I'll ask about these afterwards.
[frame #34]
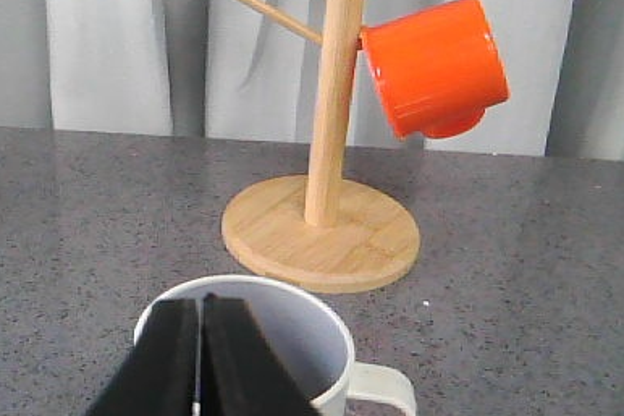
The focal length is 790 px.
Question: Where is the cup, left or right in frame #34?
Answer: right

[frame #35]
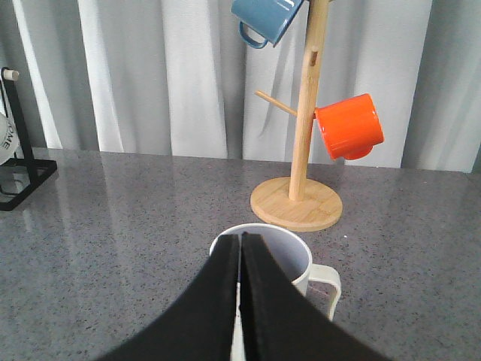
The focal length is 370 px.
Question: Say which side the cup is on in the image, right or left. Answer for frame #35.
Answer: right

